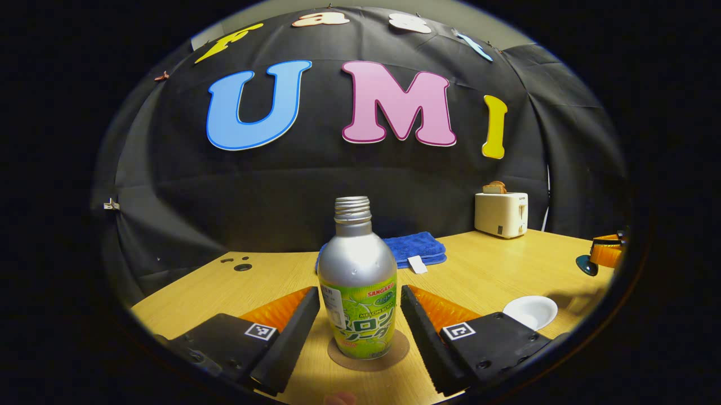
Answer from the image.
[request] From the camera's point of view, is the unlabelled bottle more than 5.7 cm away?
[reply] I don't see an unlabelled bottle.
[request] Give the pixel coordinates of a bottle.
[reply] (357, 298)
